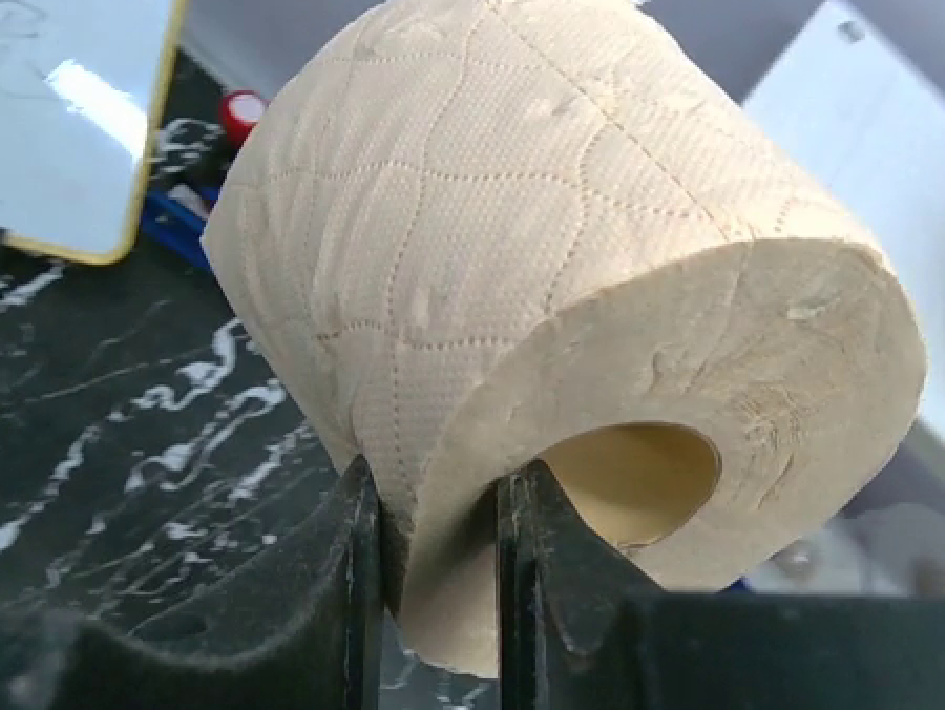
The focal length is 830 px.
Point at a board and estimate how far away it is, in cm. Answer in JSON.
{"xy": [3, 19], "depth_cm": 49.3}
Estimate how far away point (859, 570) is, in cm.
49.7
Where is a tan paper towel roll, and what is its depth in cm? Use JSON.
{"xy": [507, 240], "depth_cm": 11.6}
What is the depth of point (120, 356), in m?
0.54
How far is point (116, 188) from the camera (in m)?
0.53
